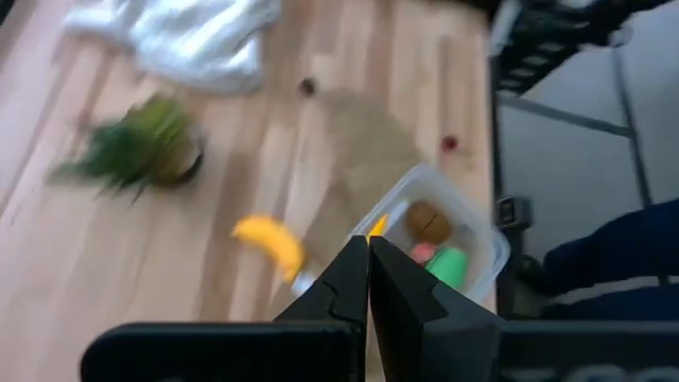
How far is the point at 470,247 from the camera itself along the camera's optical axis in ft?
1.645

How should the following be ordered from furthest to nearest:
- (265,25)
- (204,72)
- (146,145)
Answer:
(265,25)
(204,72)
(146,145)

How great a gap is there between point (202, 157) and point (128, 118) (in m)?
0.088

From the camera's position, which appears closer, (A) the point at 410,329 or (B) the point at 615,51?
(A) the point at 410,329

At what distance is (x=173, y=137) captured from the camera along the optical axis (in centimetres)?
38.5

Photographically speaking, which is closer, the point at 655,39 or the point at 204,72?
the point at 204,72

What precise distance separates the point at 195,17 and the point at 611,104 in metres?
2.467

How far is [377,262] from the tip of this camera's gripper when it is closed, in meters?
0.023

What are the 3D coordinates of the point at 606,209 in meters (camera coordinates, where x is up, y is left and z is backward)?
(-0.082, -1.397, -1.795)

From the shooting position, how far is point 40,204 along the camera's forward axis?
397 millimetres

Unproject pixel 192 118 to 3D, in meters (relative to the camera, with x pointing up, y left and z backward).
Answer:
(0.105, 0.206, -0.473)

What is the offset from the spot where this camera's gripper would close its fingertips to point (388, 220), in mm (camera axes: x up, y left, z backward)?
(-18, -56, -374)

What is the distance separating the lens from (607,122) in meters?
2.016

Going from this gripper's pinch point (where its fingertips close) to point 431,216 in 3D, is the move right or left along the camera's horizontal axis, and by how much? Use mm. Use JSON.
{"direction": "right", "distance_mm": 109}

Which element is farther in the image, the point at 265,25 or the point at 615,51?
the point at 615,51

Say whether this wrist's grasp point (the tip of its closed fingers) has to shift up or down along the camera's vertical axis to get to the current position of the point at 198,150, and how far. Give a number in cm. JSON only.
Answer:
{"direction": "up", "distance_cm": 7.1}

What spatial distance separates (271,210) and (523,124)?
1.803 meters

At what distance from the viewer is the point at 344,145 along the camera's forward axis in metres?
0.515

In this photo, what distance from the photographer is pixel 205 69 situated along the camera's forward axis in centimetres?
47.3

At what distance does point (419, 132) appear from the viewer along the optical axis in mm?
558

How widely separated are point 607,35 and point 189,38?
0.834 metres

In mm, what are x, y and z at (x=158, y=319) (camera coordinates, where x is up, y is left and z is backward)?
(-144, 209, -389)

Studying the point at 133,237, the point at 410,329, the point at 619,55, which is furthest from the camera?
the point at 619,55

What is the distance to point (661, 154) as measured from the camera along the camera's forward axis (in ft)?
6.687

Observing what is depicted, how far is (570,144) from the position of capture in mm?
1885

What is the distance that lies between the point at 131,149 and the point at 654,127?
2798 millimetres

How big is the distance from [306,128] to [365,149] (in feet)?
0.308
